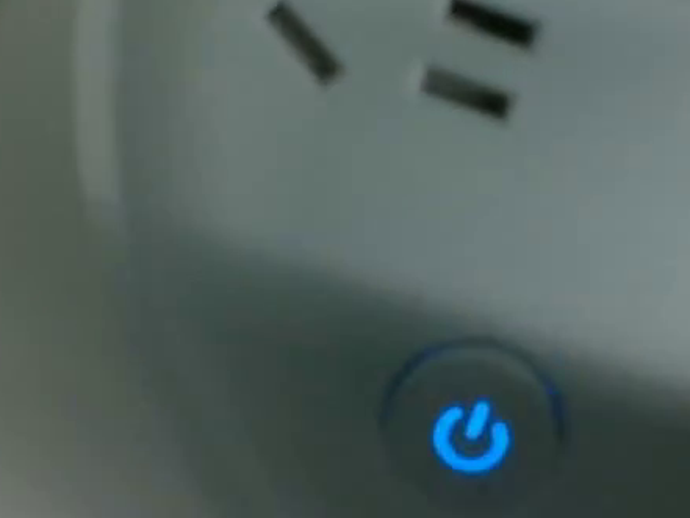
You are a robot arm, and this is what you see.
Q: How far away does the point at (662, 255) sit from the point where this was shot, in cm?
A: 11.9
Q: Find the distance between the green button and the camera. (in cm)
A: No green button visible.
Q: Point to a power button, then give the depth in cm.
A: (471, 438), 12.5 centimeters
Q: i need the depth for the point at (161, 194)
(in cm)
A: 12.5
